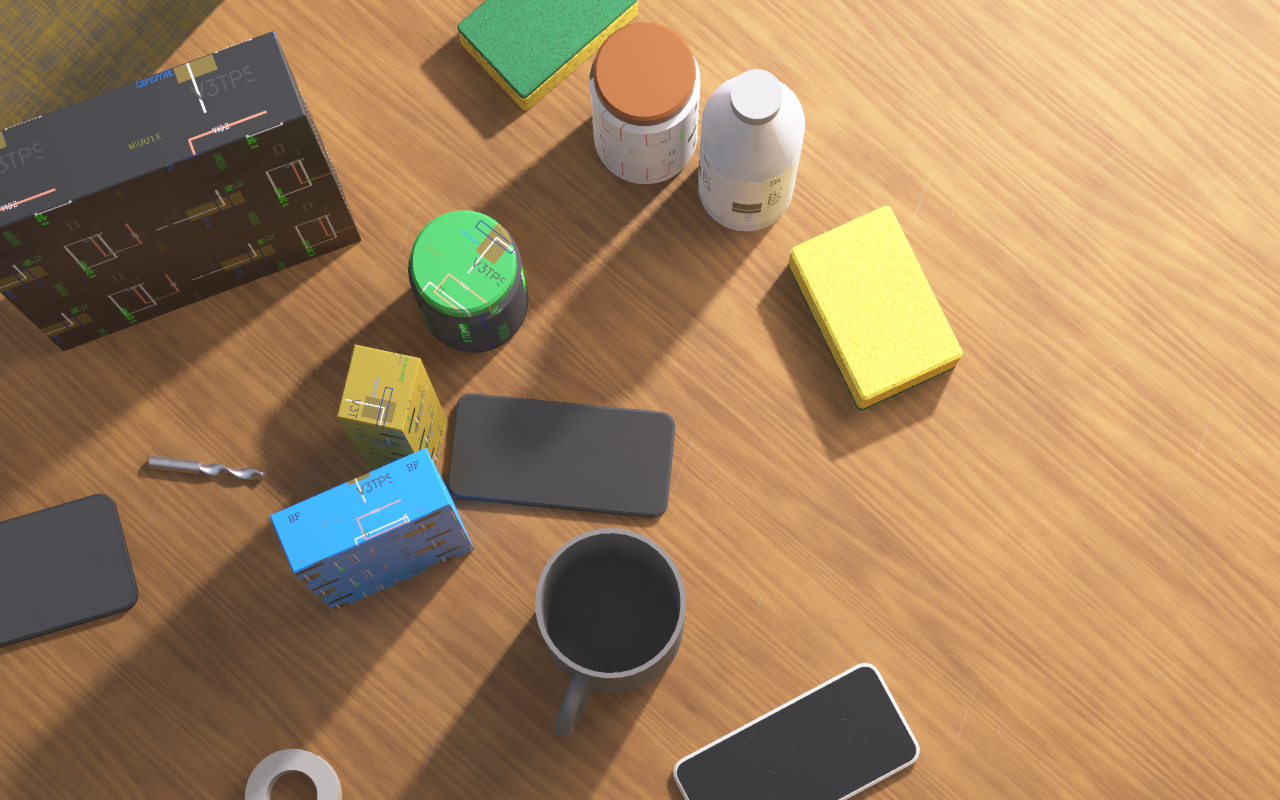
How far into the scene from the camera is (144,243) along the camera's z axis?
60.29 inches

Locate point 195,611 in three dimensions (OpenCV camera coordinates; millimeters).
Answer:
(-281, 134, 1648)

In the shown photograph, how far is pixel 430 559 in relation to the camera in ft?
5.306

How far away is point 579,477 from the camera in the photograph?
1.654m

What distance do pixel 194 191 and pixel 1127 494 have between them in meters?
0.618

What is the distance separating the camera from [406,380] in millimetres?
1476

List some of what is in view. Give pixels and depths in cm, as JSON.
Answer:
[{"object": "sponge", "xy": [874, 308], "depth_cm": 164.3}, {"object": "phone", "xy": [561, 455], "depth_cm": 165.7}]

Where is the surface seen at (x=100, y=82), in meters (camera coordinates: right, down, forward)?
(-0.539, -0.317, 2.599)

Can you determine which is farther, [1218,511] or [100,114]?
[1218,511]

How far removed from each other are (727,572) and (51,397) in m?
0.449

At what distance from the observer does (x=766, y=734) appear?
5.323 ft

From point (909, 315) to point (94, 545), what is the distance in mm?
536

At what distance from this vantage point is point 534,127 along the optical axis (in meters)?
1.707

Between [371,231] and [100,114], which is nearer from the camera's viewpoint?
[100,114]

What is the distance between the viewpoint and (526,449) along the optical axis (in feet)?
5.440

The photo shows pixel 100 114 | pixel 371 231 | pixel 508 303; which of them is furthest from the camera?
pixel 371 231

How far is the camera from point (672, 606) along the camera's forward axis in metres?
1.642

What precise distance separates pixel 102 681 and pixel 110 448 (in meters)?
0.149
